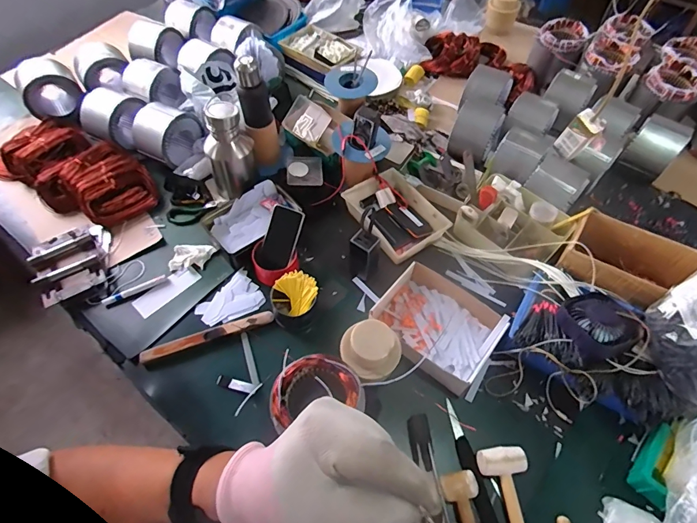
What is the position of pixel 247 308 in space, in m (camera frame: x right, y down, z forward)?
(-0.232, 0.108, 0.931)

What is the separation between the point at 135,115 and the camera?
3.521 feet

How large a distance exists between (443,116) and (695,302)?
845mm

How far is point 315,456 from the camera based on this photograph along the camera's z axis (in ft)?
0.812

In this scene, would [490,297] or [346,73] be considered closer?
[490,297]

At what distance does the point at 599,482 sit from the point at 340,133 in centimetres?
93.9

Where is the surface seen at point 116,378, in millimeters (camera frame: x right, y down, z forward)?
(-980, 496, 1704)

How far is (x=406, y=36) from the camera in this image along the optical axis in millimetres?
1379

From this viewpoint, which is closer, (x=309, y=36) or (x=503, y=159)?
(x=503, y=159)

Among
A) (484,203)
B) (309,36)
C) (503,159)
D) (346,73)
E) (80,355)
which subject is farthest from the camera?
(80,355)

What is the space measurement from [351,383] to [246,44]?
981 millimetres

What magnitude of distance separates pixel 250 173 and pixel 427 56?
0.791 meters

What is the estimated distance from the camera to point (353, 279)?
3.212 ft

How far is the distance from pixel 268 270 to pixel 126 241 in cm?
39.9

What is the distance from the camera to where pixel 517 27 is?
153.1cm

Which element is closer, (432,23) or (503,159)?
(503,159)

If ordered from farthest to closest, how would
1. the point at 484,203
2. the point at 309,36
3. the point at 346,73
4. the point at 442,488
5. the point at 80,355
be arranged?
the point at 80,355 > the point at 309,36 > the point at 346,73 > the point at 484,203 > the point at 442,488

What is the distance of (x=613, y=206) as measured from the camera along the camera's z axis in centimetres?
111.2

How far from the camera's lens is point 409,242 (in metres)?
1.009

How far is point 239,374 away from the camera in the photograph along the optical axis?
0.842 metres

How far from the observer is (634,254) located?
0.915 m

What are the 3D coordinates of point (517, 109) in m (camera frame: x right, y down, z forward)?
(0.462, -0.413, 1.102)

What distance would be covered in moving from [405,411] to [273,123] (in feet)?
2.575
